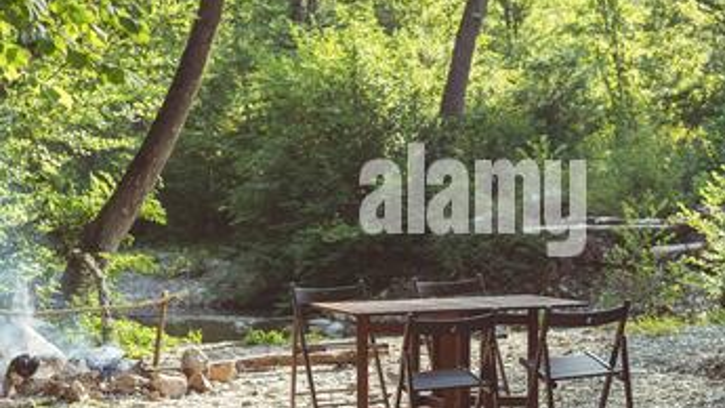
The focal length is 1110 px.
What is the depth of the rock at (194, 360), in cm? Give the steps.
Opposite edges: (179, 361), (208, 361)
Actual span: about 25.8 cm
Span in pixels = 208 - 179 = 29 px
Depth = focal length * actual span / span in pixels = 1110 * 25.8 / 29 = 987.5 cm
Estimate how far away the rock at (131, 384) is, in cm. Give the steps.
Opposite edges: (111, 382), (147, 384)
Actual span: about 30.7 cm
Span in pixels = sqrt((147 - 111)^2 + (384 - 382)^2) = 36 px
Depth = focal length * actual span / span in pixels = 1110 * 30.7 / 36 = 946.6 cm
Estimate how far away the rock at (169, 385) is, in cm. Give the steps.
Opposite edges: (150, 384), (187, 384)
Actual span: about 31.3 cm
Span in pixels = 187 - 150 = 37 px
Depth = focal length * actual span / span in pixels = 1110 * 31.3 / 37 = 939.0 cm
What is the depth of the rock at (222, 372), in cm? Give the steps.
Opposite edges: (207, 370), (238, 370)
Actual span: about 28.3 cm
Span in pixels = 238 - 207 = 31 px
Depth = focal length * actual span / span in pixels = 1110 * 28.3 / 31 = 1013.3 cm
